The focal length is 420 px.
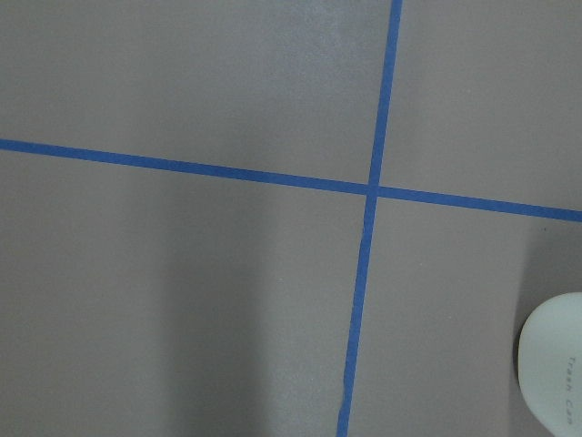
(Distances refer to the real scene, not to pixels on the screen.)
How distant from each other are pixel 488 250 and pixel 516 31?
20.8cm

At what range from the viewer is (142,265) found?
1.295 ft

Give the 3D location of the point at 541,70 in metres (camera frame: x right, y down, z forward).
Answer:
(0.235, -0.138, 0.393)

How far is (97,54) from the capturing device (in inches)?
15.68

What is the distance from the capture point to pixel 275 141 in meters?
0.395

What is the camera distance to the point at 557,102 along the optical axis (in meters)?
0.392

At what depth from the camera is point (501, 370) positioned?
1.280ft

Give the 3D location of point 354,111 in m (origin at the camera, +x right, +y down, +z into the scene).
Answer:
(0.059, -0.099, 0.395)

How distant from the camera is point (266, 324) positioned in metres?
0.393

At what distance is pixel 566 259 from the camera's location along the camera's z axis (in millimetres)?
391

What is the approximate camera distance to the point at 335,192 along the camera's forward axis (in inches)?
15.50

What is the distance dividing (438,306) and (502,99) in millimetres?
203

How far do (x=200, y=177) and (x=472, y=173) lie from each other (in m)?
0.255

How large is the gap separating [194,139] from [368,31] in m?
0.194

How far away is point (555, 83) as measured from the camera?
1.289 ft

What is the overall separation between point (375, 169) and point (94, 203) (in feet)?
0.875

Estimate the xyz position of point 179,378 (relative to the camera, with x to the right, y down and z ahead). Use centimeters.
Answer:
(-10.5, 15.1, 39.3)

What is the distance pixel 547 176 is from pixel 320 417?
310 millimetres
